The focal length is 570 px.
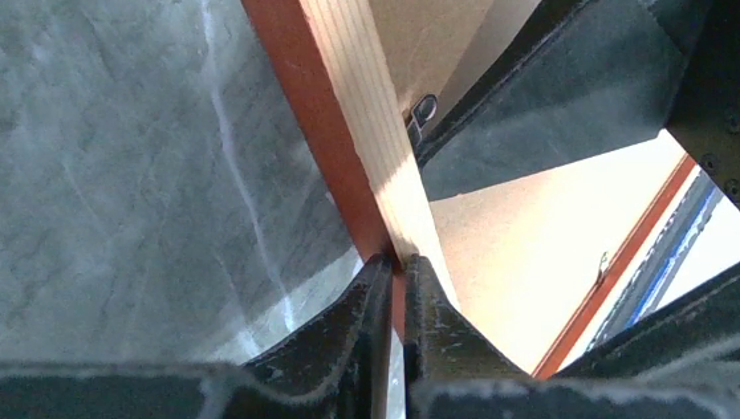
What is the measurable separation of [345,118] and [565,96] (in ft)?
0.194

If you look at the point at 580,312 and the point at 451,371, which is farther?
the point at 580,312

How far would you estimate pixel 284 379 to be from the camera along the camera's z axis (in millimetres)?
73

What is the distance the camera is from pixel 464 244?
0.195 meters

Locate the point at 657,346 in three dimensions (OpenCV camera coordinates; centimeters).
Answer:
(4.6, 2.2, 8.7)

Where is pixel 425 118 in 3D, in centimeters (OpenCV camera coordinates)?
(1.5, -2.4, 14.8)

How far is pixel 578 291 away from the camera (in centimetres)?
30.8

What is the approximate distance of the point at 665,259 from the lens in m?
0.464

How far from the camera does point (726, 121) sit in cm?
13.3

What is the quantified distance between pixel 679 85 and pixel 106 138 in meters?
0.136

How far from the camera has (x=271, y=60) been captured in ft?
0.376

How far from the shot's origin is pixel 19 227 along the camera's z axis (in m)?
0.095

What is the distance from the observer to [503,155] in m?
0.145

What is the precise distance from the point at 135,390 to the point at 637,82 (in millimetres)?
138

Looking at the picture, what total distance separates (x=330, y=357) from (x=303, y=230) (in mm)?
62

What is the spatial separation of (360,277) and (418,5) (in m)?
0.063

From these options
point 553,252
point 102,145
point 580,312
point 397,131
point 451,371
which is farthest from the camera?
point 580,312

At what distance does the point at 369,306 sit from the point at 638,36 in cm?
8.7

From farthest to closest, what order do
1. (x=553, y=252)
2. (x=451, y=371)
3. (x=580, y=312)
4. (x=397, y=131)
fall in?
(x=580, y=312) → (x=553, y=252) → (x=397, y=131) → (x=451, y=371)

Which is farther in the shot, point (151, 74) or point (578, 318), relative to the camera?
point (578, 318)

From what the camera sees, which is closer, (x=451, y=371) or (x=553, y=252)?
(x=451, y=371)

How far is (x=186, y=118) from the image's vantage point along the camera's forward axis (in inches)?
4.26

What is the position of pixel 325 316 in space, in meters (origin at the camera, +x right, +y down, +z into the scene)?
(-0.007, 0.018, 0.100)
